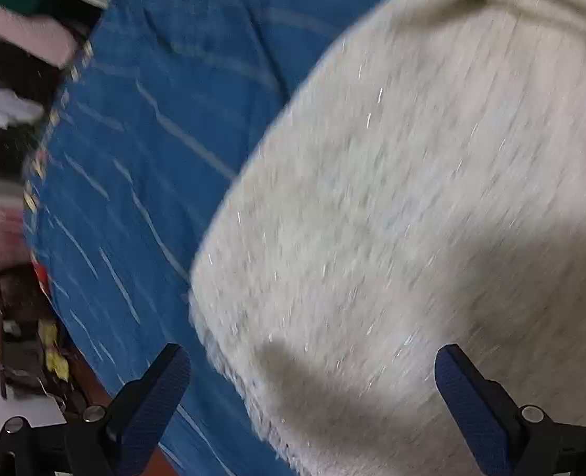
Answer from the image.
The estimated depth of the cream garment at pixel <439, 193> from the camera is 13.7 centimetres.
Measured in 3D, the distance from the cream garment at pixel <439, 193> to the surface at <375, 30> is 10.8 centimetres.
Along the camera's viewing axis, the surface at <375, 30> is 15.8 centimetres out.
Seen from the camera, the surface at <387, 111> lies at a depth of 15.2 centimetres.
Of the surface at <48, 356> and the surface at <208, 26>, the lower depth value goes to the surface at <208, 26>.
Of the surface at <449, 279> and the surface at <226, 13>, nearest the camera position is the surface at <449, 279>.
